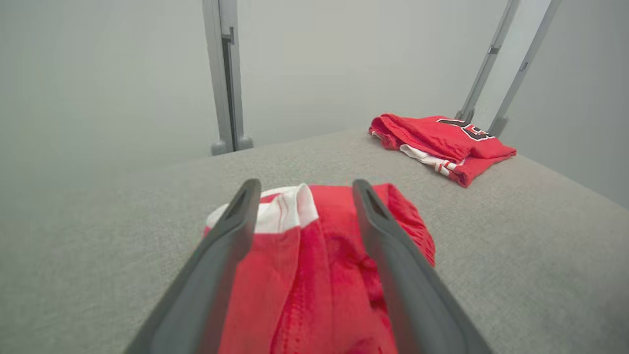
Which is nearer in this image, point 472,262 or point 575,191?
point 472,262

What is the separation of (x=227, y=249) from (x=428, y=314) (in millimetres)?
55

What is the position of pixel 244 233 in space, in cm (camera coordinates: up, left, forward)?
(-2.1, 2.3, 7.8)

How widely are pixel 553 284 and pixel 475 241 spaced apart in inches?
2.71

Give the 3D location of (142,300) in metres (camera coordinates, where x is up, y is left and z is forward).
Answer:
(-0.088, 0.116, 0.158)

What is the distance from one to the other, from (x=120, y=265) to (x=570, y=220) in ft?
1.516

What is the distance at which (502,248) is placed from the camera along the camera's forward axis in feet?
0.743

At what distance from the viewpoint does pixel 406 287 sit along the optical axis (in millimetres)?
61

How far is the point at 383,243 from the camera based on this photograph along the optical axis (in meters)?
0.073

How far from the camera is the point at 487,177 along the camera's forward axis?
32.6 centimetres

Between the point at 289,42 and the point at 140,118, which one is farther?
the point at 289,42

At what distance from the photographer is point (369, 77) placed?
751mm

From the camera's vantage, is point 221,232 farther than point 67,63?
No

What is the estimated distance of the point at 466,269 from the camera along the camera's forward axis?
0.667 ft

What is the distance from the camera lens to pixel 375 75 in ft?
2.488

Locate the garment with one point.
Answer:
(333, 246)

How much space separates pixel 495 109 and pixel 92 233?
4.217 feet

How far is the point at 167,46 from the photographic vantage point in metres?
0.464
